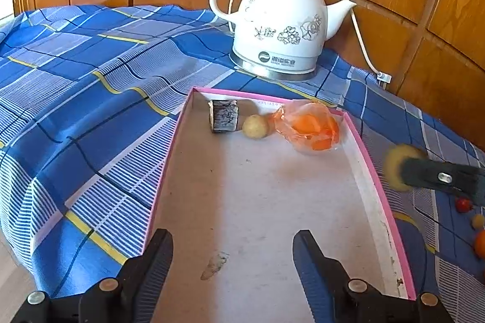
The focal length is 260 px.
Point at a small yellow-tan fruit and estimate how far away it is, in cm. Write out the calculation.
Location: (255, 128)
Endpoints: (242, 126), (268, 126)
Apparent span = 268 - 242 = 26 px
Physical span ≈ 2.6 cm
Depth = focal length × physical span / apparent span = 260 × 2.6 / 26 = 26.0 cm
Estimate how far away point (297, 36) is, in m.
0.334
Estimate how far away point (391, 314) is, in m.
0.062
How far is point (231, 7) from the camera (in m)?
0.536
